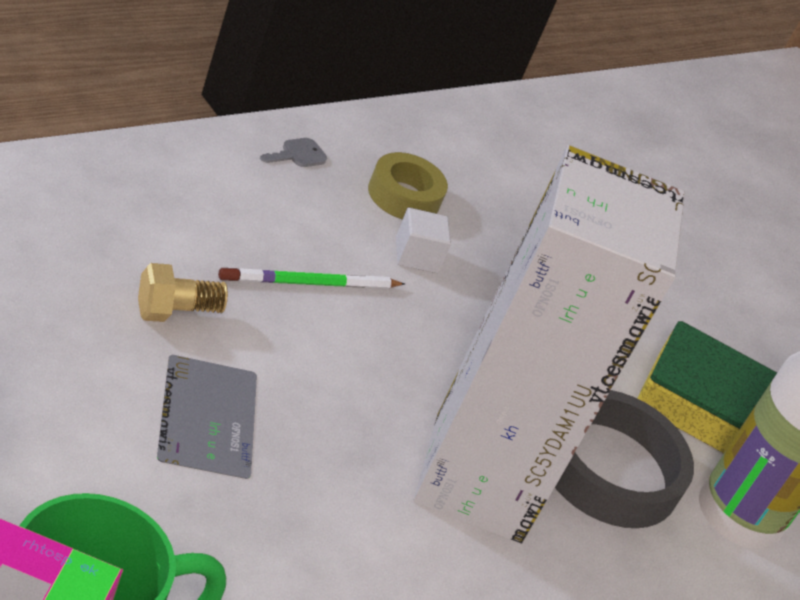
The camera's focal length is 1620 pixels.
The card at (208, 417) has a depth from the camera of 93.5cm.
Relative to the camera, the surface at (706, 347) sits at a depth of 108.6cm.
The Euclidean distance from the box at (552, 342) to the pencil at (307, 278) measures 24.4cm.
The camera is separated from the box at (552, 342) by 84.7cm.
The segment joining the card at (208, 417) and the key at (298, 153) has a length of 27.6cm.
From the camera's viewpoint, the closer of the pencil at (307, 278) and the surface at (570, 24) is the pencil at (307, 278).
